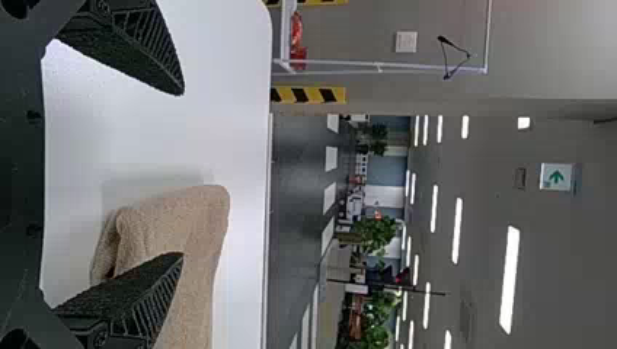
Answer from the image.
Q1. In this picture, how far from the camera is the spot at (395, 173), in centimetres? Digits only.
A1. 1027

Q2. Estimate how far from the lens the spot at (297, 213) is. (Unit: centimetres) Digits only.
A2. 472

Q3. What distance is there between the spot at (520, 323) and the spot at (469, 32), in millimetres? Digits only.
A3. 3246

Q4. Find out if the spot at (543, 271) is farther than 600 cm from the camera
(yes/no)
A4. No

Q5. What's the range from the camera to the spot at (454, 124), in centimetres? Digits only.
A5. 682

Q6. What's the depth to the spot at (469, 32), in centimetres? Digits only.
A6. 187

